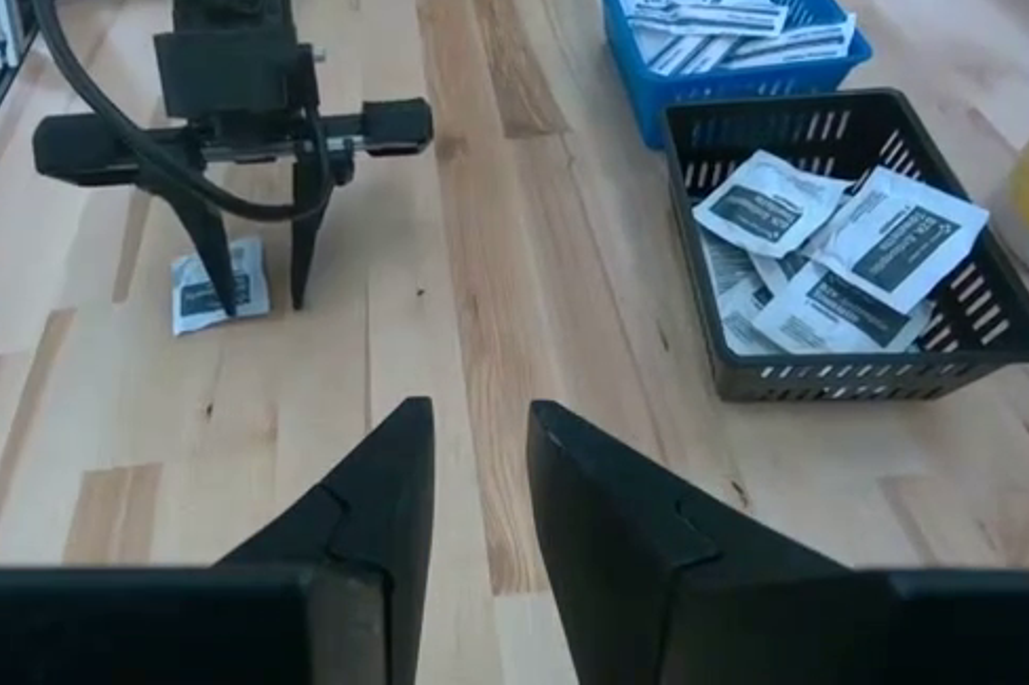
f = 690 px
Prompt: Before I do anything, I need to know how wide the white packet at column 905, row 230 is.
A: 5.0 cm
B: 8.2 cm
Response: A

